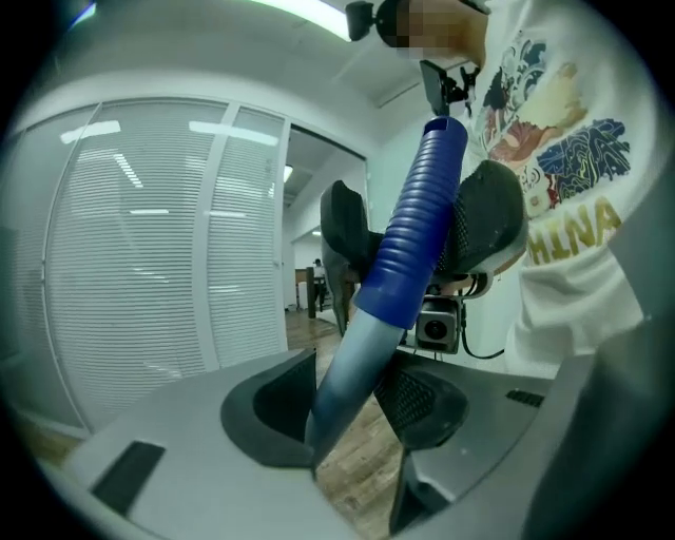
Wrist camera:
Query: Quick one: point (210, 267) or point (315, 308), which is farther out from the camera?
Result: Farther: point (315, 308)
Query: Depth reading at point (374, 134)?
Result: Estimated at 180.8 centimetres.
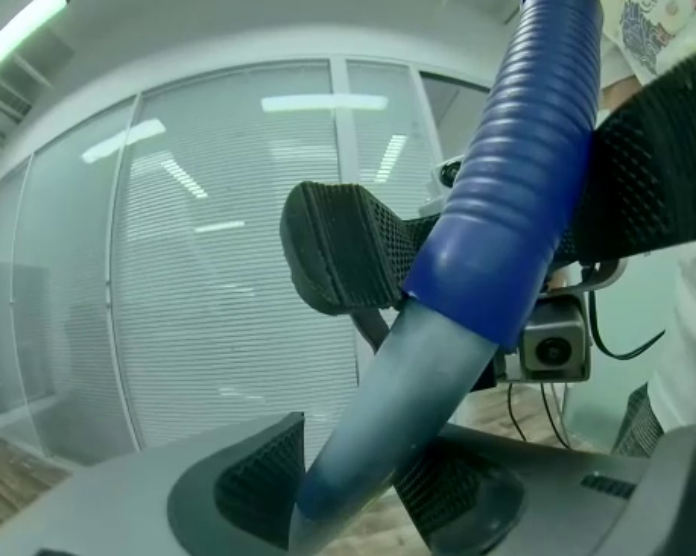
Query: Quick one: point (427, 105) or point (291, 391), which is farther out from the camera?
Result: Farther: point (427, 105)
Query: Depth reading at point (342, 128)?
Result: Estimated at 110.0 centimetres.
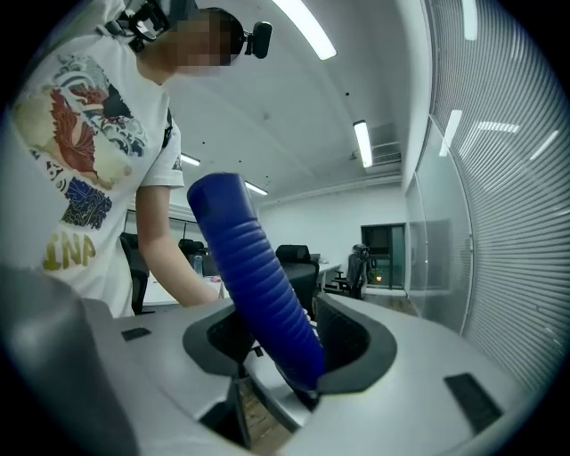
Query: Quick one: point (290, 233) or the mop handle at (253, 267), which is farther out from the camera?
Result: Farther: point (290, 233)
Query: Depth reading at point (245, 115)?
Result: Estimated at 223.7 centimetres.
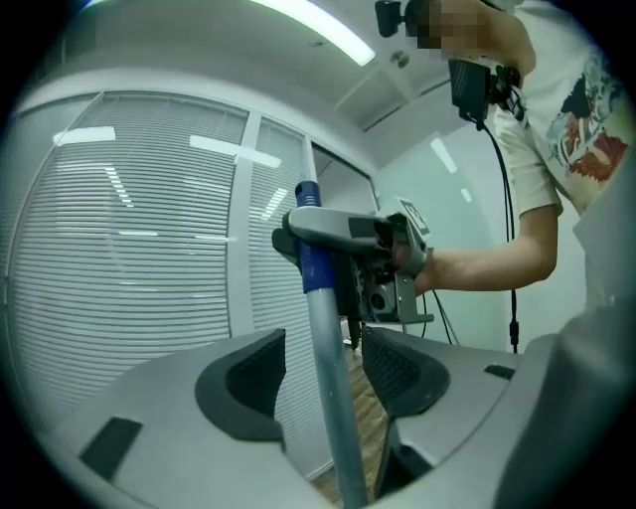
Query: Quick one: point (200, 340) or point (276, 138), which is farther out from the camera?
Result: Farther: point (276, 138)
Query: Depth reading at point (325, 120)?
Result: Estimated at 146.4 centimetres.
